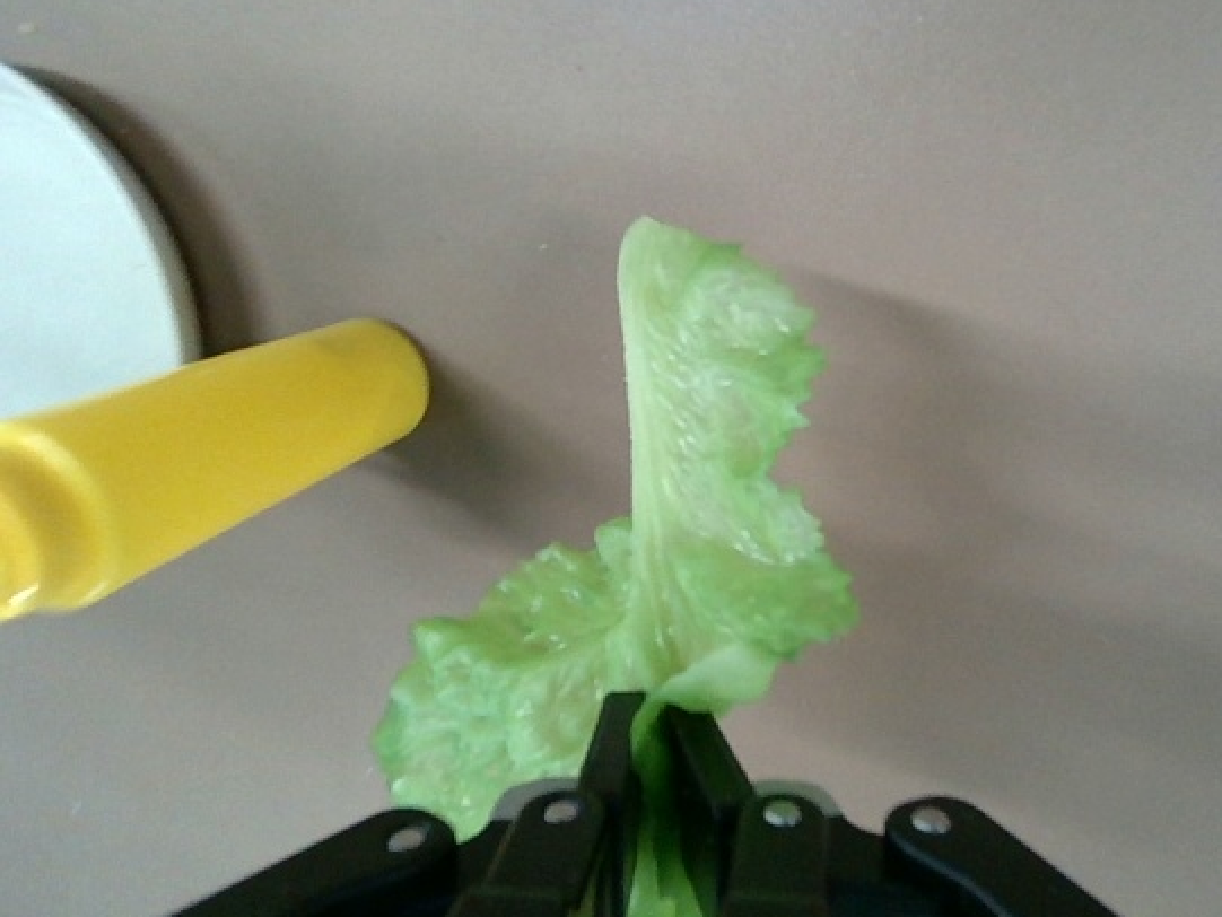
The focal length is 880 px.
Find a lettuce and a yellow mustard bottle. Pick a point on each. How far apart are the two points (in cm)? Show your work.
Lettuce: at (701, 590), depth ≈ 14.6 cm
Yellow mustard bottle: at (118, 482), depth ≈ 20.1 cm
Difference across the image ≈ 13.8 cm
Depth difference = 20.1 - 14.6 = 5.5 cm
Distance = sqrt(difference across the image^2 + depth difference^2) = sqrt(13.8^2 + 5.5^2) = 14.9 cm
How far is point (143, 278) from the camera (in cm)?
32.4
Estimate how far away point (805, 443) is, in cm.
27.8
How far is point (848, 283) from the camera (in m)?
0.261
